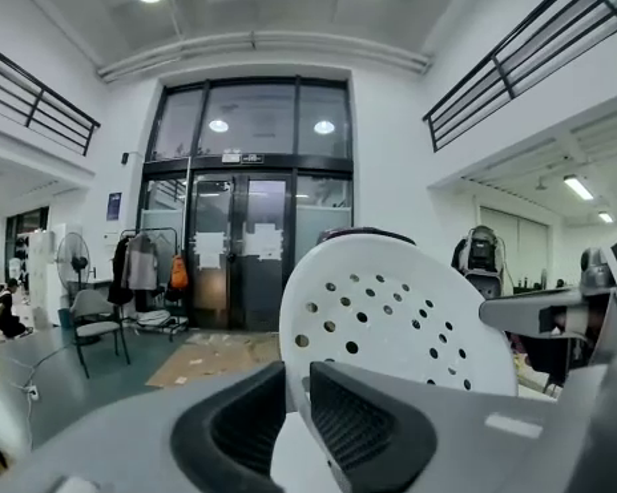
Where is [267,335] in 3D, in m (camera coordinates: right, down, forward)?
(-0.566, 1.257, 2.617)

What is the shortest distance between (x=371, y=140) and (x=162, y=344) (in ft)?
13.227

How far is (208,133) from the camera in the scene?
286.4 centimetres

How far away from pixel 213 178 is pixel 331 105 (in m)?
2.359

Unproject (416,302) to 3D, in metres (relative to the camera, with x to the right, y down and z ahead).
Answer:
(0.097, 0.048, 0.163)

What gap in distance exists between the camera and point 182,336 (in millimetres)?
2233

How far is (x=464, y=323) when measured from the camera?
0.146 meters

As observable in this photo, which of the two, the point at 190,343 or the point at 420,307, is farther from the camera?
the point at 190,343

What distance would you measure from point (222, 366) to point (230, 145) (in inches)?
121.37

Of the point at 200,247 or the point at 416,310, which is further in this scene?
the point at 200,247

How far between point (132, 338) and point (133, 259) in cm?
106.3

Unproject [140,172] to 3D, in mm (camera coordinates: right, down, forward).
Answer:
(-2710, -1288, 2586)

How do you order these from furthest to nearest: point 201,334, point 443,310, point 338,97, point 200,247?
point 338,97 → point 200,247 → point 201,334 → point 443,310

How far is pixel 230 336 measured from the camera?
8.007ft

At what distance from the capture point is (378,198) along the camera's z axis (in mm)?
2807

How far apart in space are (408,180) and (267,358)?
3.125 metres

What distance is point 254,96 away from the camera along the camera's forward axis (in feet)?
9.849

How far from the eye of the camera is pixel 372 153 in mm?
2840

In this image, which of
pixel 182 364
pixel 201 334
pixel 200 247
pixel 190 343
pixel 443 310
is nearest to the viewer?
pixel 443 310

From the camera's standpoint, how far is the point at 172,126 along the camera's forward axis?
2.814m

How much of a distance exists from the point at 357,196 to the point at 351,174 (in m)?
0.422

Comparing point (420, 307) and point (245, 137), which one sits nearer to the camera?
point (420, 307)

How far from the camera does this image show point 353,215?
3020 millimetres
